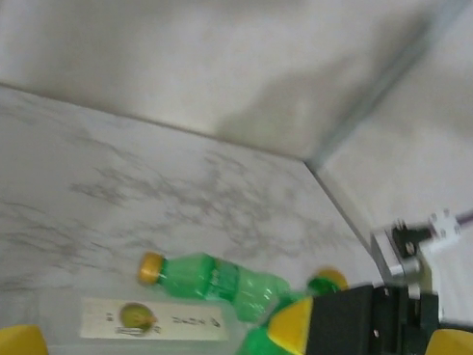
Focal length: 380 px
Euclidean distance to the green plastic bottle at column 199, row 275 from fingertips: 0.273m
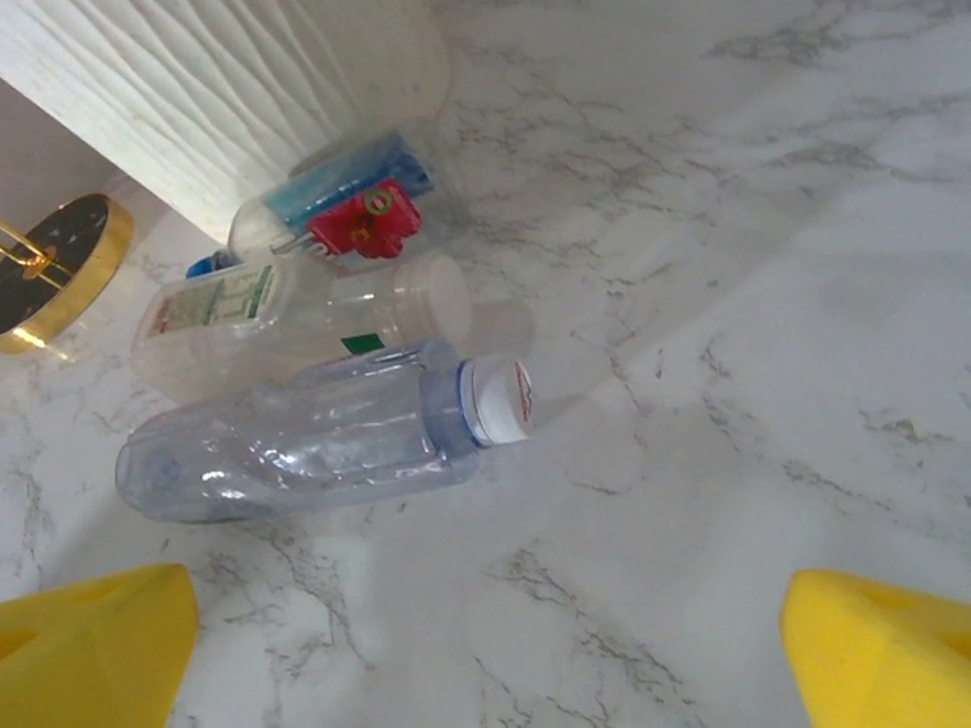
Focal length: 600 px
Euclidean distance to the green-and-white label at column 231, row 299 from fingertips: 0.218m
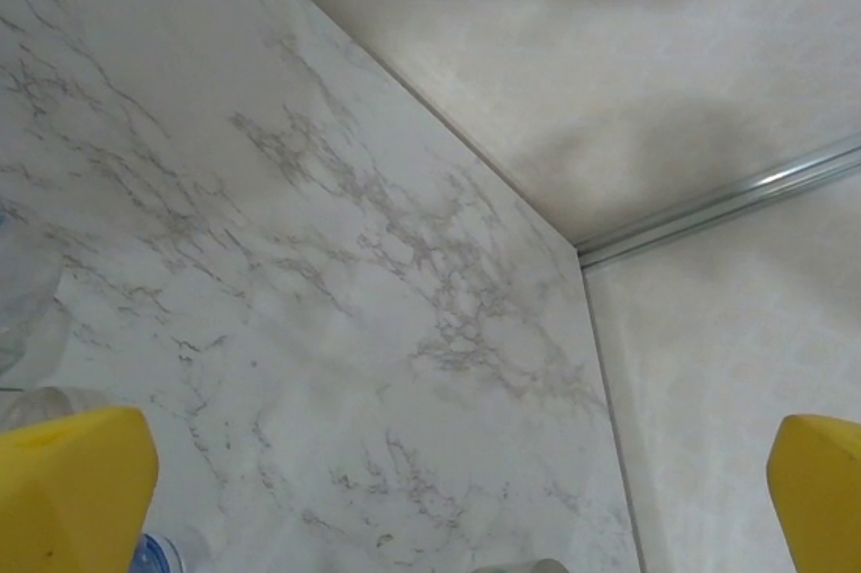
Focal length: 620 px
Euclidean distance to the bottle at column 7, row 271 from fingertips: 0.219m
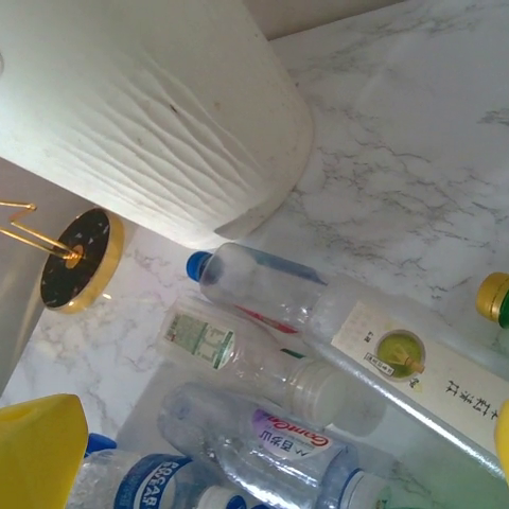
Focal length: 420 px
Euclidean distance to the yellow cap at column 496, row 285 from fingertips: 0.196m
